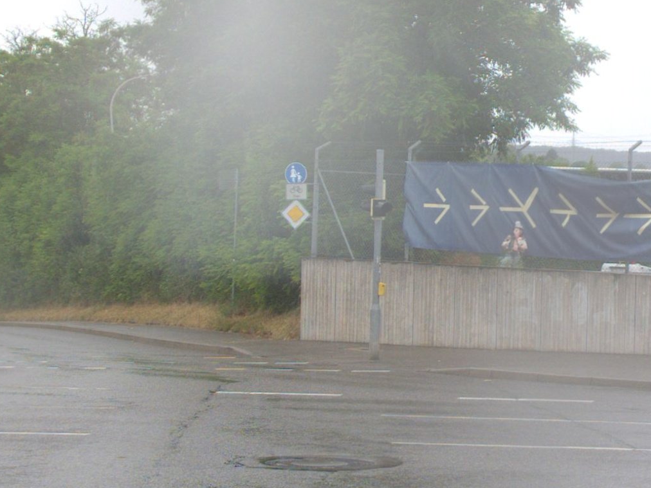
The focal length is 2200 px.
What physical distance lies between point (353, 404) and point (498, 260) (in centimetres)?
1894

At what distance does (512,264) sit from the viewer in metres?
36.6

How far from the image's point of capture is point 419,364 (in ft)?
106

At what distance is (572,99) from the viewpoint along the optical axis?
42.3 metres

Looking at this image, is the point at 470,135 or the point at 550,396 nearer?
the point at 550,396

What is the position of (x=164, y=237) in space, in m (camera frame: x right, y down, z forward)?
(-4.63, -0.18, 63.76)

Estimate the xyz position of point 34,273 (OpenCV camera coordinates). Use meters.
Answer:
(-10.55, 1.07, 80.59)

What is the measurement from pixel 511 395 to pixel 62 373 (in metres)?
7.05

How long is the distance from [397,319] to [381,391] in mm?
8392

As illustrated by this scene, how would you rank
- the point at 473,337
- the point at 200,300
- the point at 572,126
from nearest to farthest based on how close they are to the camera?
the point at 473,337
the point at 572,126
the point at 200,300

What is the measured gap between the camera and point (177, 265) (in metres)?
62.3

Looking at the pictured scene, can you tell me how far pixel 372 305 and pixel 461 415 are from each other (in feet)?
55.2

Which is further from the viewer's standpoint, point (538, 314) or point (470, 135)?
point (470, 135)

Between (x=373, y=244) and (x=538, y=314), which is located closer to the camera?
(x=538, y=314)

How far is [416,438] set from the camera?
19.0 metres

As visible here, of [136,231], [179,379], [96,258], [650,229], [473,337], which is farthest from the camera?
[96,258]

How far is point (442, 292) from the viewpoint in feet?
124

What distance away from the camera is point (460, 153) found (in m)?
43.2

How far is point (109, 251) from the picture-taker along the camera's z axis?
70446mm

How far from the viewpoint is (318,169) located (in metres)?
40.8

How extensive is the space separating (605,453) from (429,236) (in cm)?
2044

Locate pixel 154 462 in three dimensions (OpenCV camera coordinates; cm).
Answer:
(-128, 164, 1668)

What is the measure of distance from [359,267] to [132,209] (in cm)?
2859
